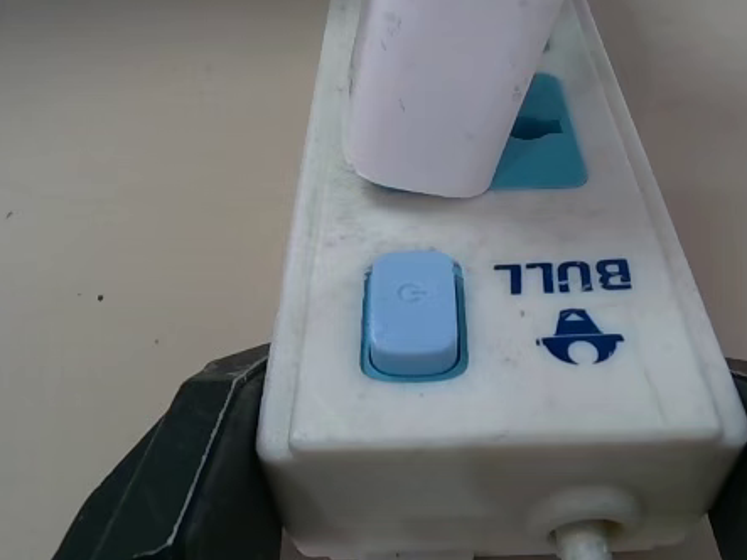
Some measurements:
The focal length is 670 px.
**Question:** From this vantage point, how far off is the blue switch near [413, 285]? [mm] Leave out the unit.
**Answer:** 82

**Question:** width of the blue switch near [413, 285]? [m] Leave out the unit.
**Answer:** 0.011

